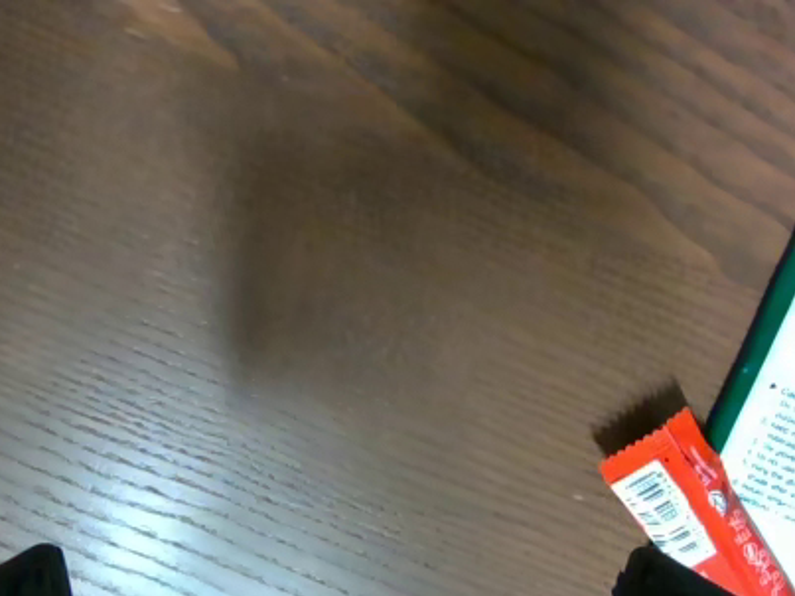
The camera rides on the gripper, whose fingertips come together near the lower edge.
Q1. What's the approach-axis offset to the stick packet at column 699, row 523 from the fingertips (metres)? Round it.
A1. Around 0.08 m.

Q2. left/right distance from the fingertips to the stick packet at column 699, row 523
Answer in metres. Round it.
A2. Right: 0.11 m.

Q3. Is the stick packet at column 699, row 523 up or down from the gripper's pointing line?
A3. Down.

